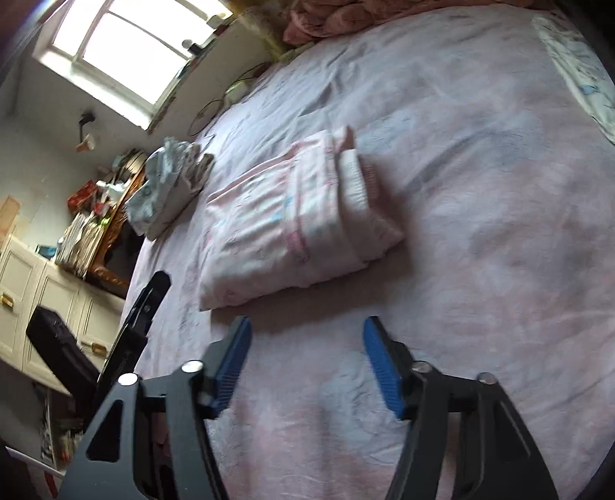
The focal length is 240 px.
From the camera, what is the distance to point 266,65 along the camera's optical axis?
851mm

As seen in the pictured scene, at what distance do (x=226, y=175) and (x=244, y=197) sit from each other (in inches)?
10.52

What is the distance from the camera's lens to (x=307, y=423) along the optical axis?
0.385ft

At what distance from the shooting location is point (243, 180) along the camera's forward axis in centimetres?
22.5

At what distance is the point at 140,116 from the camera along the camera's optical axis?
107.9 cm

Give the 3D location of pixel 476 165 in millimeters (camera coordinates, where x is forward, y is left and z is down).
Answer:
(120, -114, -63)

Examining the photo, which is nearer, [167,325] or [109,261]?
[167,325]

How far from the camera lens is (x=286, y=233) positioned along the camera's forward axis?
143 millimetres

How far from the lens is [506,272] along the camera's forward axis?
0.09 meters

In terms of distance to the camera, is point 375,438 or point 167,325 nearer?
point 375,438

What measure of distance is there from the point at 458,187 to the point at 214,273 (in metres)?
0.19

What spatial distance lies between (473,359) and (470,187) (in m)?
0.10

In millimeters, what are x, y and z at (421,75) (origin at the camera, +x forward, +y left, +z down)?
(201, -142, -228)

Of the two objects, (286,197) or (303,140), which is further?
(303,140)

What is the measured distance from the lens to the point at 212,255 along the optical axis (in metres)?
0.19

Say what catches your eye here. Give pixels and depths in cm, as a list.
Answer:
- sheet (481, 231): 10.6 cm
- folded pants (277, 223): 15.2 cm

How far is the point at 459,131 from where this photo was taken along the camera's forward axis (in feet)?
0.45

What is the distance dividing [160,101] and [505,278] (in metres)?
1.84
